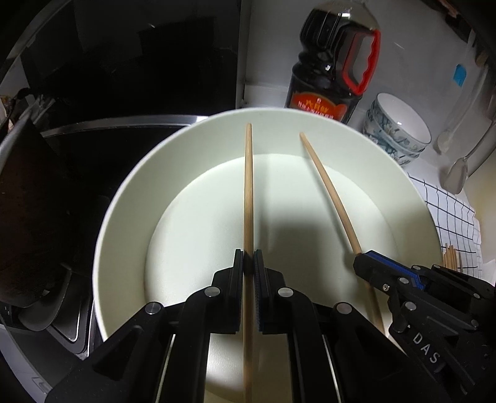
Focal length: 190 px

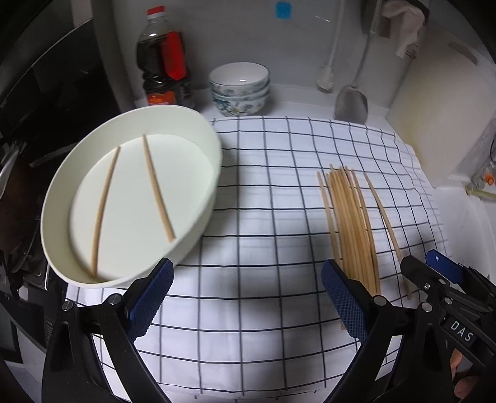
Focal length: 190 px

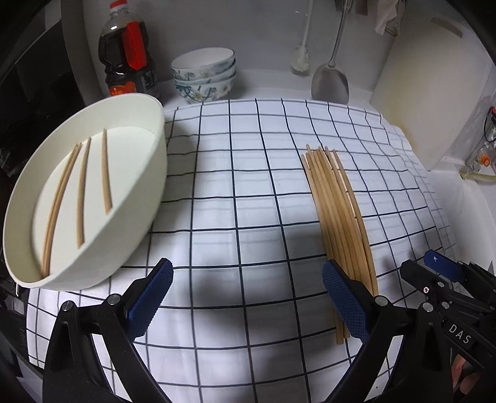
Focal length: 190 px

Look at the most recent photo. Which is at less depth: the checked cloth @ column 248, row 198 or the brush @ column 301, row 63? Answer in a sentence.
Looking at the checked cloth @ column 248, row 198 and the brush @ column 301, row 63, what sits nearer the lens is the checked cloth.

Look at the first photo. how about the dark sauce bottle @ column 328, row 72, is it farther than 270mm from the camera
No

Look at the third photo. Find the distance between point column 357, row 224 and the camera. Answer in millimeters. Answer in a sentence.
The distance from the camera to point column 357, row 224 is 206mm.

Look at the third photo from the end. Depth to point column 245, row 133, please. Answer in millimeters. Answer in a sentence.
Along the camera's viewing axis, point column 245, row 133 is 184mm out.

